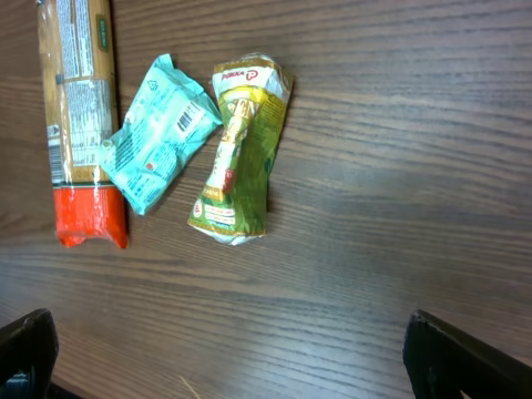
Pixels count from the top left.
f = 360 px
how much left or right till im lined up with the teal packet Should be 0.048 meters left.
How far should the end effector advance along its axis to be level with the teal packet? 0.235 meters forward.
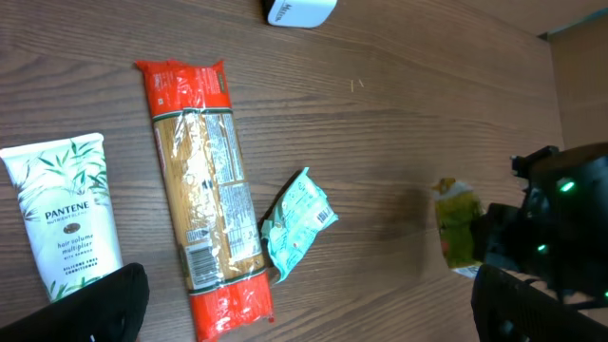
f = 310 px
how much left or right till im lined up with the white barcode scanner Should be 0.017 meters left.
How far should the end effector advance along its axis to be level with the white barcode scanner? 0.378 meters forward.
